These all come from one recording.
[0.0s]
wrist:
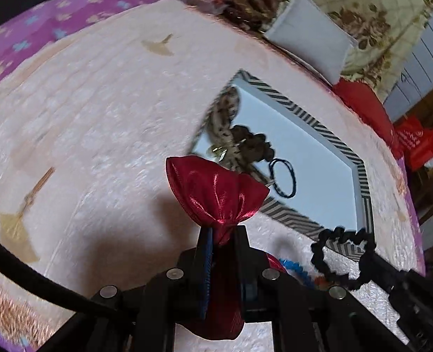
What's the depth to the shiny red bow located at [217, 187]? 0.121 metres.
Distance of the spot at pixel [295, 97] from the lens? 0.472 metres.
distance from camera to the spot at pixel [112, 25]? 0.323 metres.
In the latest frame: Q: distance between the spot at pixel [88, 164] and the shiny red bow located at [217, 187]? 0.152 metres.
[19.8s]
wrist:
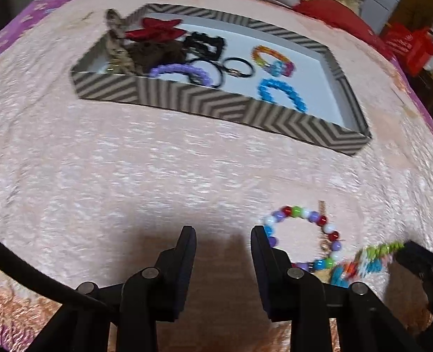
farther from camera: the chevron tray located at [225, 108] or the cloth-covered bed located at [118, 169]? The chevron tray.
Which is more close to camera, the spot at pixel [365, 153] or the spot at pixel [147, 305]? The spot at pixel [147, 305].
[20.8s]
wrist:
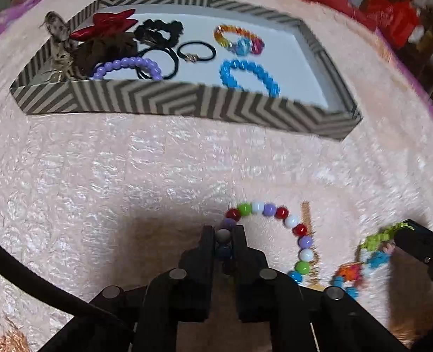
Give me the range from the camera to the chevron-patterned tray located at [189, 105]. 0.156 metres.
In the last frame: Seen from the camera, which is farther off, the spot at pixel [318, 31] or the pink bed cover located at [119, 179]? The spot at pixel [318, 31].
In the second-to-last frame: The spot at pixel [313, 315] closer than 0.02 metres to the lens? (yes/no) No.
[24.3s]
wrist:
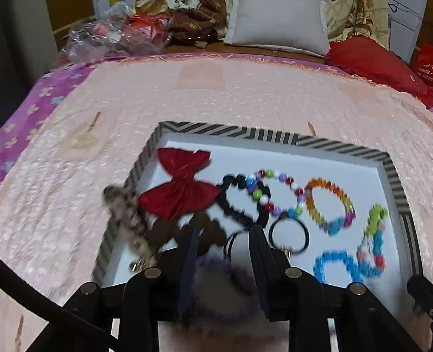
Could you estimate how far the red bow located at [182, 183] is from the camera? 0.229 metres.
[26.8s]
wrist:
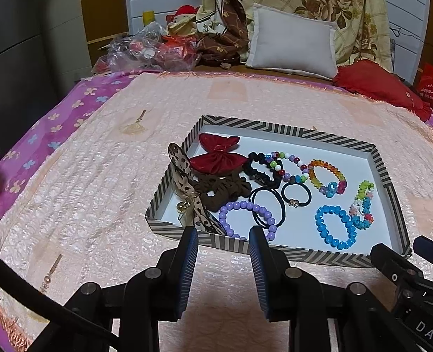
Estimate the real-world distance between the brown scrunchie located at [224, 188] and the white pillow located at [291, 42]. 0.834 metres.
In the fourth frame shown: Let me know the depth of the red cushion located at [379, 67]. 0.459 metres.
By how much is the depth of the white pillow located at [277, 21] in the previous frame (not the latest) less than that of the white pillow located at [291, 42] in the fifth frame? 0.139 metres.
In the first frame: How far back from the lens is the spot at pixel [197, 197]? 0.116 metres.
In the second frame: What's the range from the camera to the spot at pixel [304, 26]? 0.434 metres.
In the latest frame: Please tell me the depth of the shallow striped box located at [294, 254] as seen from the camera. 0.204 metres.
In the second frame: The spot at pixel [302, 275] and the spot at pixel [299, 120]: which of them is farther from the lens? The spot at pixel [299, 120].
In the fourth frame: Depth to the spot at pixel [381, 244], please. 0.191 metres.
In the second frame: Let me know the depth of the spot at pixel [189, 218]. 0.155 metres.
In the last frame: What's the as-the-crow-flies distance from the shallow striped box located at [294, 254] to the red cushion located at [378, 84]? 0.736 metres.
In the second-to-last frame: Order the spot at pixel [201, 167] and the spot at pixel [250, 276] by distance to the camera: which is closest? The spot at pixel [250, 276].
